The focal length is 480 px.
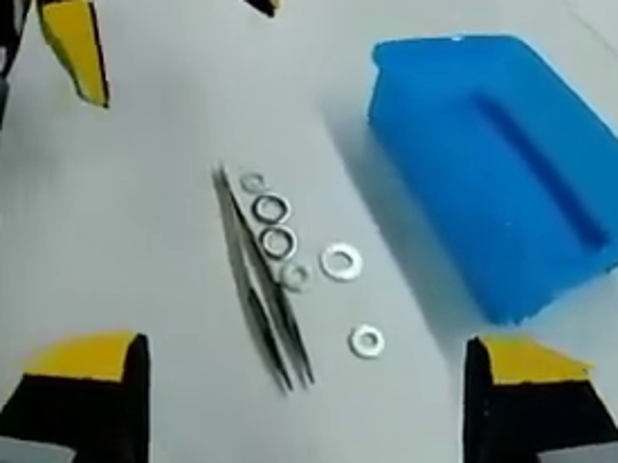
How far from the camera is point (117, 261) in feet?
0.693

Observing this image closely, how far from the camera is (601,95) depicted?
359 mm

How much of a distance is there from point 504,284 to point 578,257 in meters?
0.084

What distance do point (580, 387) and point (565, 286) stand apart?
0.339 feet

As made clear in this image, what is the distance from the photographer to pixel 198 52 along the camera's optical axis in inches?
12.16

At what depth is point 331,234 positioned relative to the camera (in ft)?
0.786

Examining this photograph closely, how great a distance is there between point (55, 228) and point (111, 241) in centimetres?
3.2

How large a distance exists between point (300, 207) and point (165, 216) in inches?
2.72

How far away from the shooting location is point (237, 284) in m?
0.216

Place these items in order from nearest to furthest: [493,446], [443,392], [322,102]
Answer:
[493,446] → [443,392] → [322,102]

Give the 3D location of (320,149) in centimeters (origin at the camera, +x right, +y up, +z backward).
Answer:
(0.6, 4.7, -27.2)

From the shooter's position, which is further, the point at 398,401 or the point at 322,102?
the point at 322,102

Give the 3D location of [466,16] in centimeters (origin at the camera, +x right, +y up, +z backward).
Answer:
(15.1, 19.8, -39.9)

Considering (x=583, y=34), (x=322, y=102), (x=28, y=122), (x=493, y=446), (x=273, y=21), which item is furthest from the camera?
(x=583, y=34)

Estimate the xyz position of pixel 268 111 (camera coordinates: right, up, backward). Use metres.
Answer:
(-0.025, 0.073, -0.284)

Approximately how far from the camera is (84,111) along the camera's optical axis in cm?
26.1

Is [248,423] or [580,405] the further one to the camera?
[248,423]

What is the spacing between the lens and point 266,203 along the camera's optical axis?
244mm

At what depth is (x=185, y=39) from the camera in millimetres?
315

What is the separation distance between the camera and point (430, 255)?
240 millimetres

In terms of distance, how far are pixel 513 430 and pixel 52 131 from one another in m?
0.271

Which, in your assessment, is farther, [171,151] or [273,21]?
[273,21]

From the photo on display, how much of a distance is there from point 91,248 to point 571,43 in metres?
0.467
